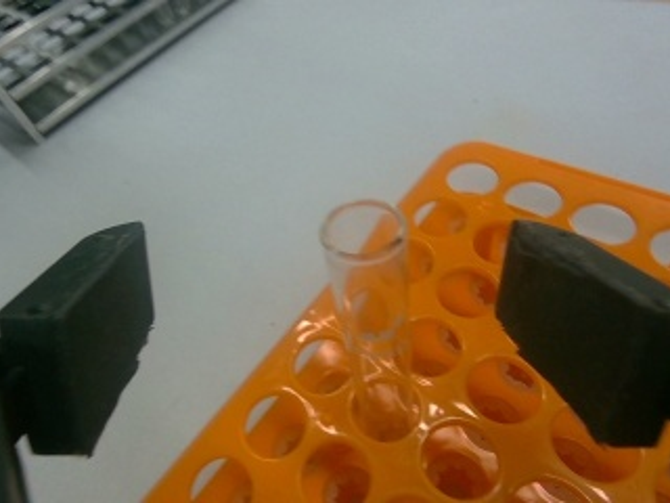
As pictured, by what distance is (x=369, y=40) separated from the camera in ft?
1.11

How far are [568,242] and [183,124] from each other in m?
0.29

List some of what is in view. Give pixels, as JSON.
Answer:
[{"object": "orange rack", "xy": [570, 225]}, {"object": "clear glass test tube", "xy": [367, 304]}]

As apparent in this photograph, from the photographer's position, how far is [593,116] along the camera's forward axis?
0.830 feet

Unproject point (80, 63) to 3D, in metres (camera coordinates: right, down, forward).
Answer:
(-0.202, -0.149, 0.342)

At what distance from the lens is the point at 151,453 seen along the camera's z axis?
0.580 feet

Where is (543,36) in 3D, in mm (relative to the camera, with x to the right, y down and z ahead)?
(133, -138, 305)

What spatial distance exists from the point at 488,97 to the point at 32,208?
0.30m

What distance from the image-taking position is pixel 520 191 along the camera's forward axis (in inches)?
6.84

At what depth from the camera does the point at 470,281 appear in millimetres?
149

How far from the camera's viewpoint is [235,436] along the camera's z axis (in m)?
0.13

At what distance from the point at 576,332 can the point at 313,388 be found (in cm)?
7.8

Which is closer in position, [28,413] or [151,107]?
[28,413]

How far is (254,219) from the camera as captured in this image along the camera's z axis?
0.814ft

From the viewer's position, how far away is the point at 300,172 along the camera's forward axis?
0.26 metres

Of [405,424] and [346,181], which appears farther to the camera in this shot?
[346,181]

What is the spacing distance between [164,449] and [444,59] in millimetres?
283

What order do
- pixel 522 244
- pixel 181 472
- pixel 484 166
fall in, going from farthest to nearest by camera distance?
1. pixel 484 166
2. pixel 181 472
3. pixel 522 244
